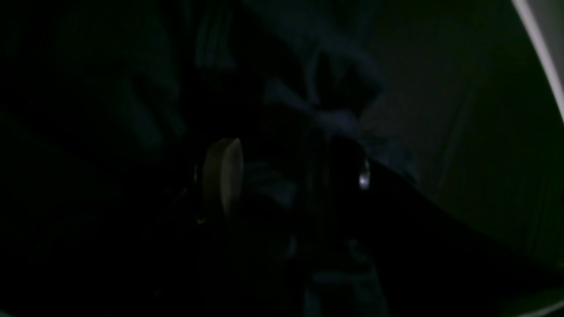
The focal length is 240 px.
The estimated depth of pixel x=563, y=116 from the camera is 0.367 m.
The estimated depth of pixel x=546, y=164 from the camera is 0.341 m.
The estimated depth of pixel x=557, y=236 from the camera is 0.352 m.
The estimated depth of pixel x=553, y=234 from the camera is 0.349 m.
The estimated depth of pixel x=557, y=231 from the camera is 0.352 m.
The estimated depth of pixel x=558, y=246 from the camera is 0.353 m.
